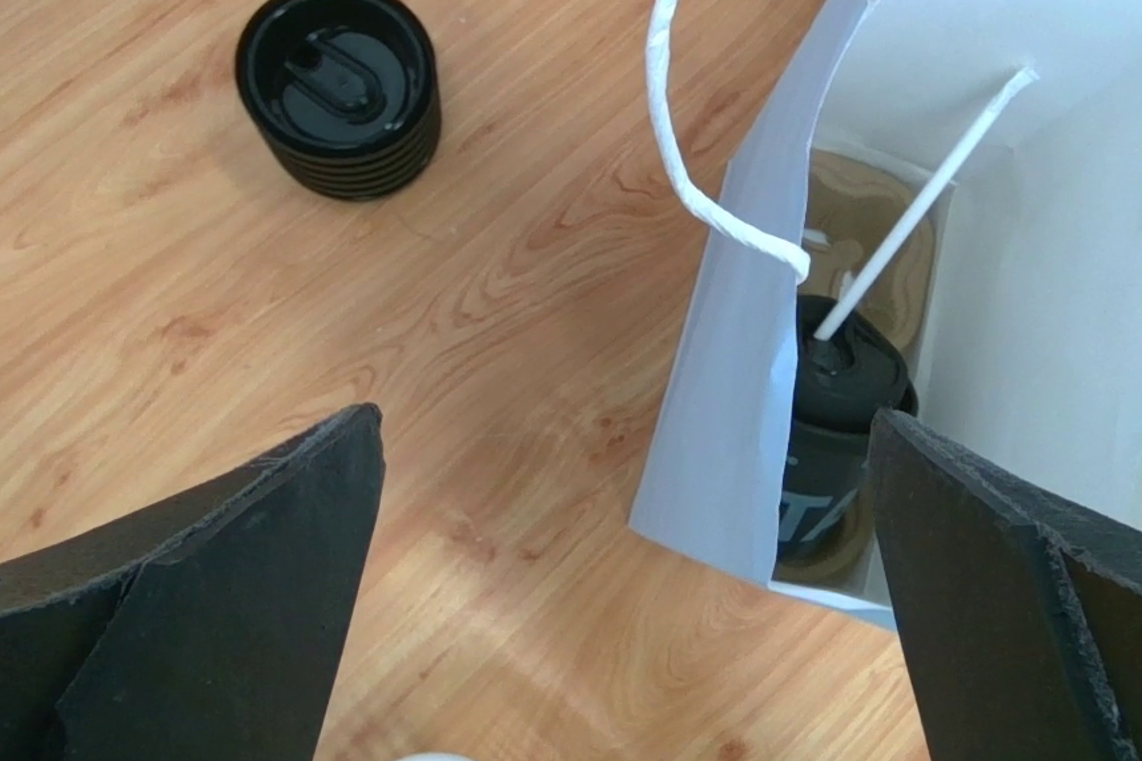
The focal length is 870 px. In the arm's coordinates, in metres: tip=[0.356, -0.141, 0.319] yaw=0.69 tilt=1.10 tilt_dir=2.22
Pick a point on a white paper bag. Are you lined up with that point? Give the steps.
White paper bag: pixel (1062, 40)
Where the gripper would land, going straight down: (586, 488)
Offset right in the image ≈ 0.166 m
Offset up in the image ≈ 0.155 m
Image right, in the arm's axes = (cos(yaw), sin(yaw)) = (cos(0.69), sin(0.69)) = (0.771, 0.637)
Image up, in the arm's axes = (-sin(yaw), cos(yaw)) = (-0.637, 0.771)
Move = offset right × image right + offset up × image up = 0.166 × (0.771, 0.637) + 0.155 × (-0.637, 0.771) = (0.029, 0.225) m
Goal = tip + move = (0.356, -0.141) + (0.029, 0.225) = (0.385, 0.084) m
Distance to move = √(0.029² + 0.225²) = 0.227 m
Lined up (within 0.02 m)? 0.227 ≥ 0.02, so no
